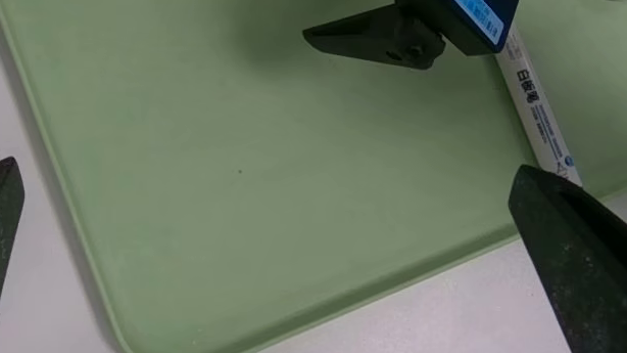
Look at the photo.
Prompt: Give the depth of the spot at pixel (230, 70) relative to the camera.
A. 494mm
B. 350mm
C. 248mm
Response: B.

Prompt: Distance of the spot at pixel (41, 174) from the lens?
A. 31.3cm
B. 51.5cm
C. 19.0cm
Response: A.

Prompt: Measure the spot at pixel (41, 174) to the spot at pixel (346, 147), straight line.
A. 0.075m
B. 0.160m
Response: B.

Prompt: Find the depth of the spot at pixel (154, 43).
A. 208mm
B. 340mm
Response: B.

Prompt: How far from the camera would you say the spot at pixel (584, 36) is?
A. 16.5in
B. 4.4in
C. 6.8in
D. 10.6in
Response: A.

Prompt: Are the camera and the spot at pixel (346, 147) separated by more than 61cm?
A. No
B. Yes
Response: A.

